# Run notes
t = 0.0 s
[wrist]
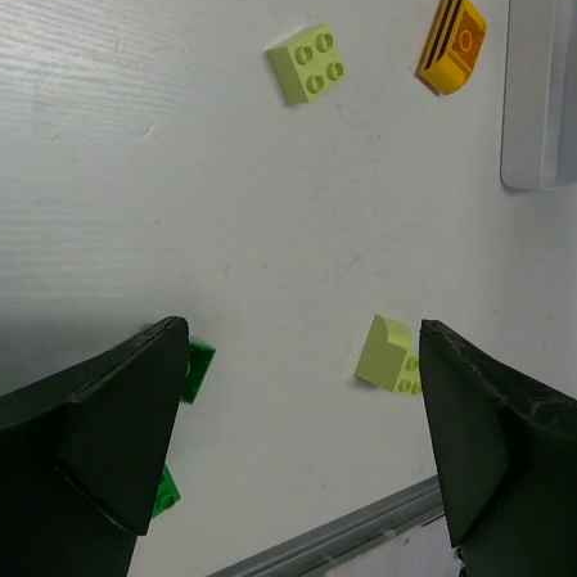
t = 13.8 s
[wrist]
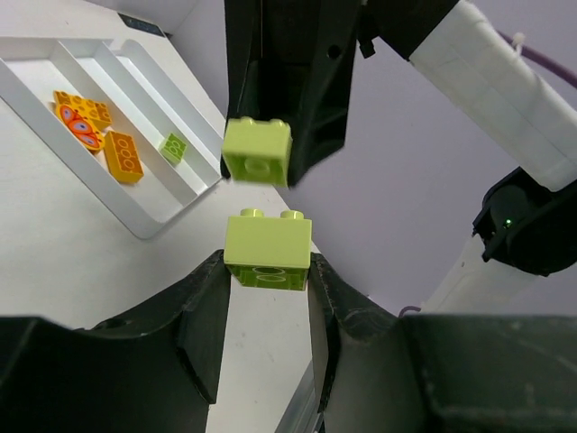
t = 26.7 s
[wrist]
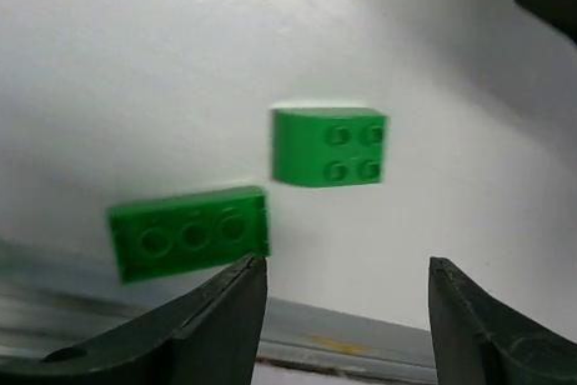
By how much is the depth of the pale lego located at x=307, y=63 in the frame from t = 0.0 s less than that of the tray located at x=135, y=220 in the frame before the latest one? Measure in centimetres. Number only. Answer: 13.4
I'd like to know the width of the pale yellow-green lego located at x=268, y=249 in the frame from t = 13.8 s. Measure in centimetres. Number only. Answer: 3.1
